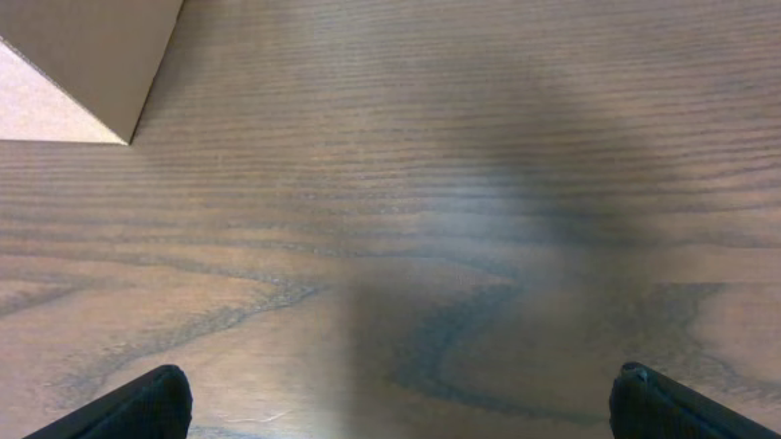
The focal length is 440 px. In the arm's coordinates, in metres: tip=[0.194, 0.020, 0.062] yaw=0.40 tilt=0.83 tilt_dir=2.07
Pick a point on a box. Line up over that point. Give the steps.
Box: at (67, 54)
Where the gripper would land: (417, 410)
Error right in the image ≈ -0.146 m
Error up in the image ≈ 0.139 m
Image right, in the arm's axes = (cos(yaw), sin(yaw)) = (cos(0.40), sin(0.40)) = (0.921, 0.389)
Image up, in the arm's axes = (-sin(yaw), cos(yaw)) = (-0.389, 0.921)
Move = error right × image right + error up × image up = -0.146 × (0.921, 0.389) + 0.139 × (-0.389, 0.921) = (-0.189, 0.071) m
New position = tip + move = (0.194, 0.020) + (-0.189, 0.071) = (0.005, 0.091) m
Distance to move = √((-0.189)² + 0.071²) = 0.202 m
Lined up before the move (within 0.02 m)? 0.202 ≥ 0.02, so no
